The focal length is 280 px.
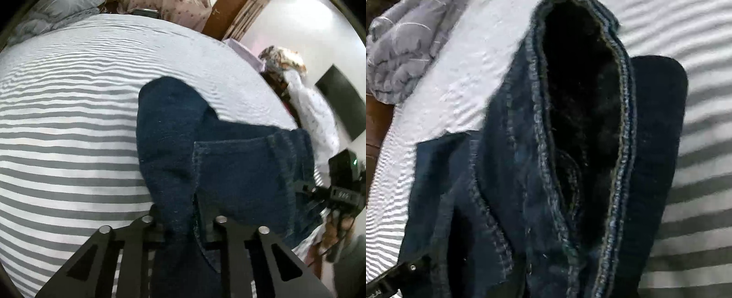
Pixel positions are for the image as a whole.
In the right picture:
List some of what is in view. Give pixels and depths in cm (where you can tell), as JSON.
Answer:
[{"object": "pants", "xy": [561, 177]}, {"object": "crumpled grey blanket", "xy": [412, 33], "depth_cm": 89.6}]

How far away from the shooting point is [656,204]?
0.100 meters

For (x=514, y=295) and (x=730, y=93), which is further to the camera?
(x=730, y=93)

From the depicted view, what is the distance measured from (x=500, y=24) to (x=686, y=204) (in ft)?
1.399

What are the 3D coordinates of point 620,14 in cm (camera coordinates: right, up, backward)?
(5.5, 11.1, -19.8)

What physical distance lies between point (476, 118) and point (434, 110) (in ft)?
0.908

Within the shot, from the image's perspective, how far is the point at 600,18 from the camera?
9.5 cm

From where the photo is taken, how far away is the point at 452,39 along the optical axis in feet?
2.672

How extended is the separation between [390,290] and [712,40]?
0.314 metres

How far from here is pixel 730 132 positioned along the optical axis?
0.102 metres

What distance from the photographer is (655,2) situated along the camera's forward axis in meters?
0.172

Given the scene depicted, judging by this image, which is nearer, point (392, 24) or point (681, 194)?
point (681, 194)

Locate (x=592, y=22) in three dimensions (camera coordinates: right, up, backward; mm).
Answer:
(16, 49, -96)

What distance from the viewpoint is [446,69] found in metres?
0.645

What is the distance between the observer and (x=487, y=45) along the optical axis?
1.429 ft

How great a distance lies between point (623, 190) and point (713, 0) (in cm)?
14.8

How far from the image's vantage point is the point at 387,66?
3.326 ft

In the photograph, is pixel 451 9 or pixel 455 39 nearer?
pixel 455 39
